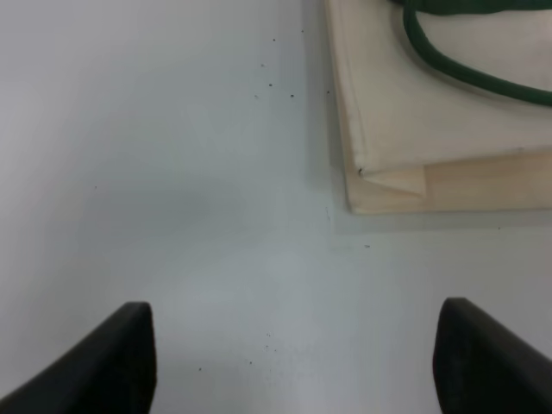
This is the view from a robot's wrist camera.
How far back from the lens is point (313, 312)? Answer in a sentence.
Point (313, 312) sits about 0.371 meters away.
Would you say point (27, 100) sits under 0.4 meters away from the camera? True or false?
False
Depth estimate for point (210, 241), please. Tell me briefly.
Depth: 0.404 meters.
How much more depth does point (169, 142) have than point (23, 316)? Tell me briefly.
0.085 meters farther.
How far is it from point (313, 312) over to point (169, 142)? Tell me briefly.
0.198 meters or so.
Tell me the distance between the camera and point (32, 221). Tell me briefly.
Looks like 0.418 meters.
